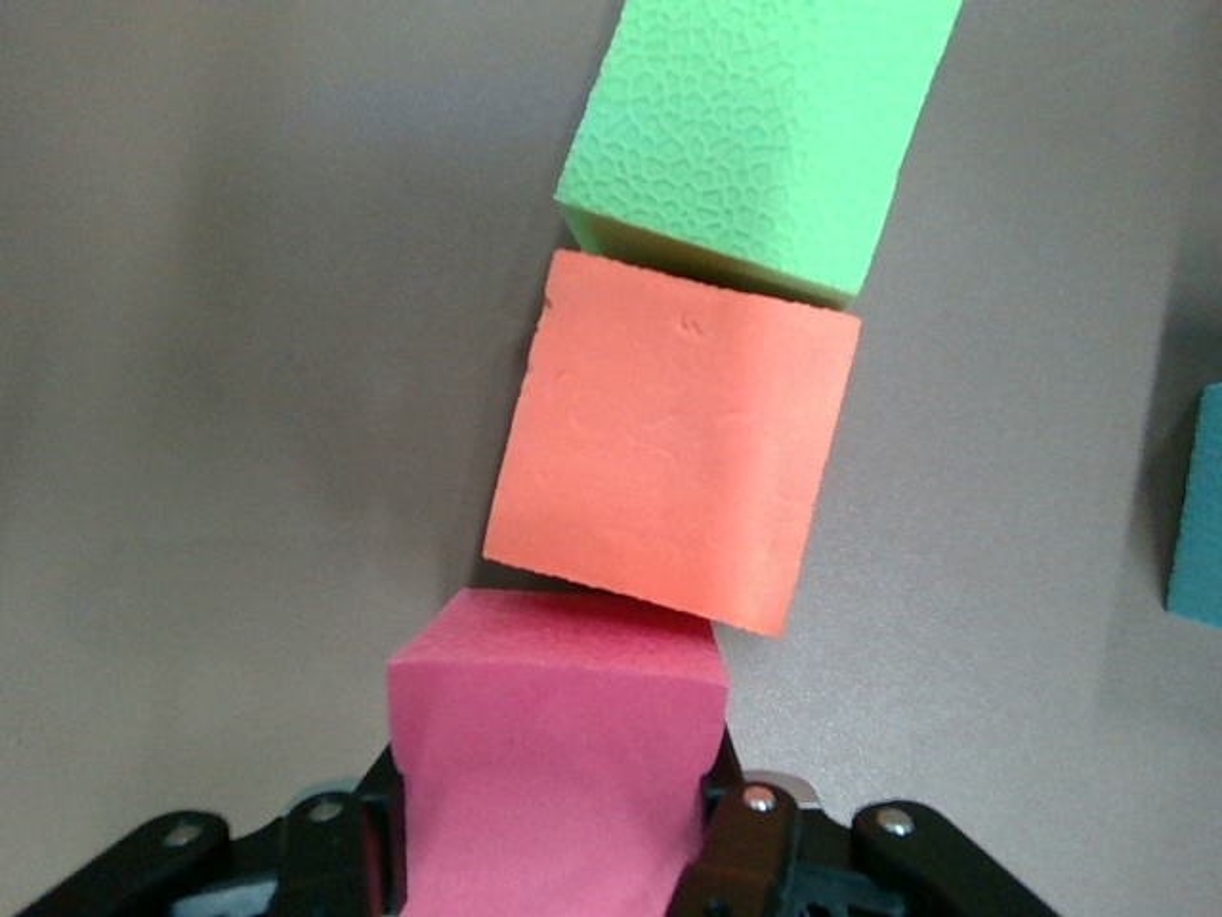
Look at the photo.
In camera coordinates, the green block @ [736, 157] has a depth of 13.7 centimetres.
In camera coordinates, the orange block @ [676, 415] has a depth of 13.8 centimetres.
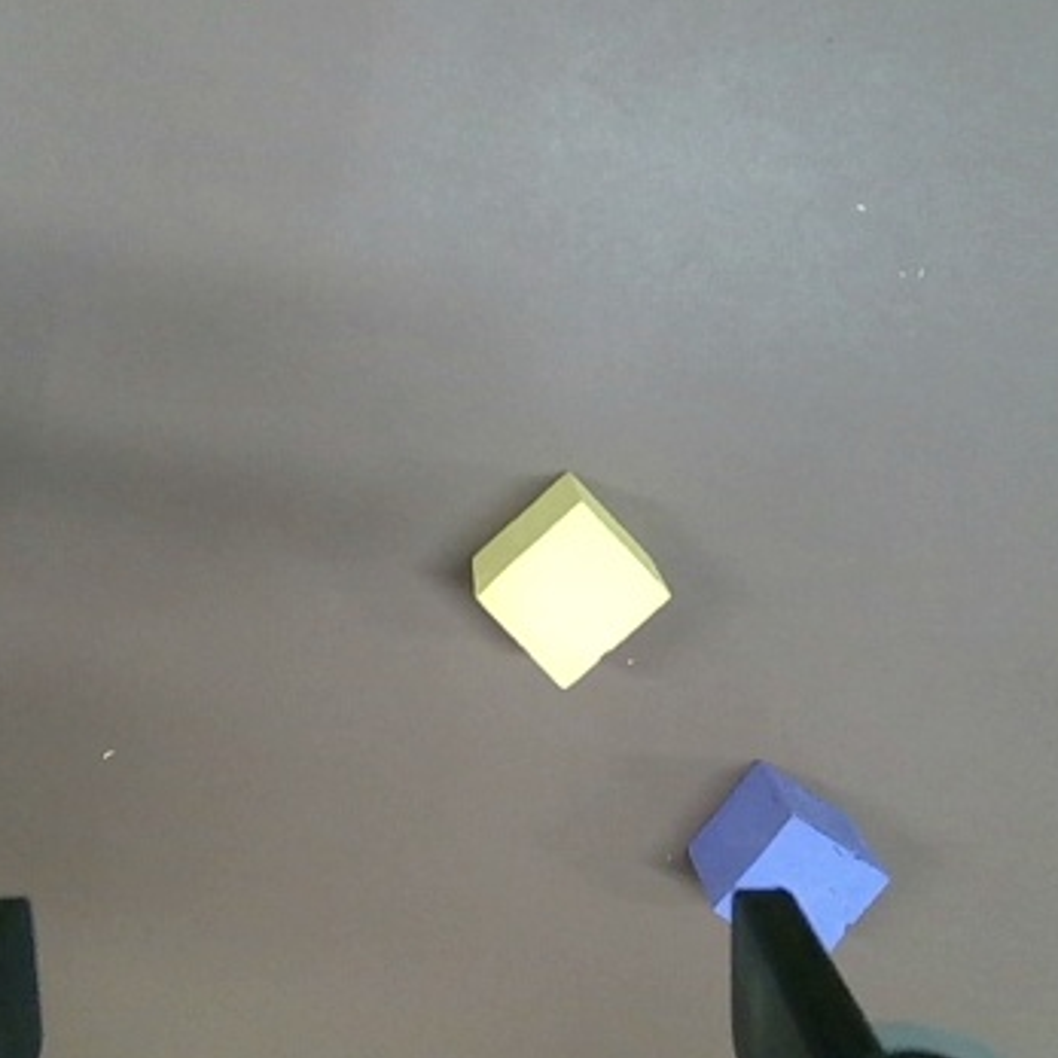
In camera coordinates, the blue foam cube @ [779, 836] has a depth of 52.9 centimetres.
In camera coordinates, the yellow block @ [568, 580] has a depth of 50.2 centimetres.
